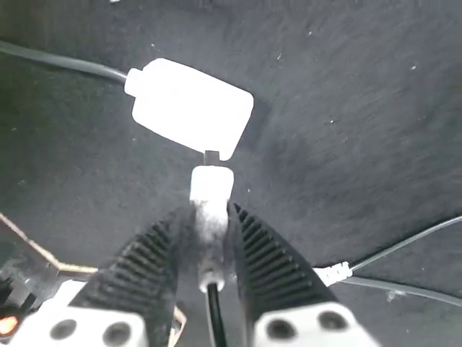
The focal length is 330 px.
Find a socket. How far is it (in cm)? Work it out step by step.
Position in the image: (191, 108)
Opposite edges: (126, 80), (243, 130)
Span in pixels = sqrt((243 - 126)^2 + (130 - 80)^2) = 127 px
True span: about 5.7 cm
Depth = focal length * true span / span in pixels = 330 * 5.7 / 127 = 14.8 cm
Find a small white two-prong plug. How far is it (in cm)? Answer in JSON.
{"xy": [211, 189], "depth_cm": 12.5}
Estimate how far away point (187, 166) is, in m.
0.179
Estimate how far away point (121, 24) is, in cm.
14.1
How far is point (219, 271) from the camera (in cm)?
12.0
